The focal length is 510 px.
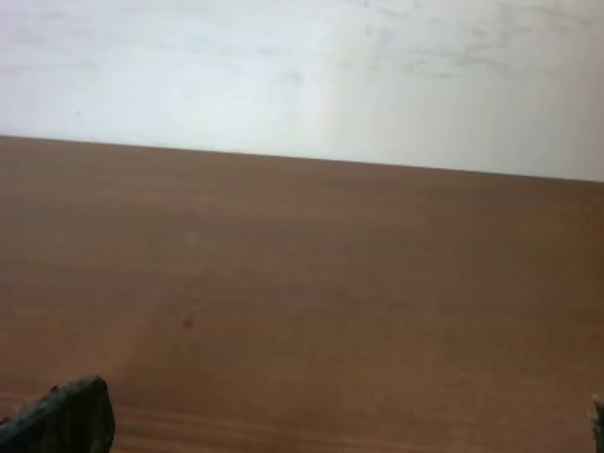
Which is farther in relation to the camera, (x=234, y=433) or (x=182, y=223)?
(x=182, y=223)

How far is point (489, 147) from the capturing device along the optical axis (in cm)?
59.5

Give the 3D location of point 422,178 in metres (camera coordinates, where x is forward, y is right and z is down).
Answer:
(0.592, 0.145, -0.058)

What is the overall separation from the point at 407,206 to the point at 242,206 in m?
0.171

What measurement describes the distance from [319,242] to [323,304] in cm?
9.1

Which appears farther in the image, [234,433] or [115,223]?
[115,223]

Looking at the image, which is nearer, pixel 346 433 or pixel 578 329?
pixel 346 433

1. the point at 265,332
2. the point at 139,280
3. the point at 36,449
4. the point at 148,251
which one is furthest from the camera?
the point at 148,251

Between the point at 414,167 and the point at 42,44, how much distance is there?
456 millimetres

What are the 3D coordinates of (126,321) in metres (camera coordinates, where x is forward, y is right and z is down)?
(0.371, -0.121, 0.067)

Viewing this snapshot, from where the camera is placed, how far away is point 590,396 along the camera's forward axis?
1.008 feet

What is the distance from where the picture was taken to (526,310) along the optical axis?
382 millimetres

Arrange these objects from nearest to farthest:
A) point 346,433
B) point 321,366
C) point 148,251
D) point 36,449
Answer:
point 36,449 → point 346,433 → point 321,366 → point 148,251

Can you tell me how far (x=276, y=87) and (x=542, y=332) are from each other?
1.303 feet

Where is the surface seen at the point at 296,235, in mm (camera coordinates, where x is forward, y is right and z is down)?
(475, -4, 9)

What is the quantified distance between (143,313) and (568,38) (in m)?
0.506

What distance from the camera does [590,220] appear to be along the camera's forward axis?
1.677 ft

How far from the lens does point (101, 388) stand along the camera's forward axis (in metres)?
0.098

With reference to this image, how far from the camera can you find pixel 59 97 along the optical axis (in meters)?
0.640

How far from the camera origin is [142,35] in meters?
0.588

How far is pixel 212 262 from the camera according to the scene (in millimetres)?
435

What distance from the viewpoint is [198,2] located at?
561 millimetres

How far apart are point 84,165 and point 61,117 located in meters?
0.097
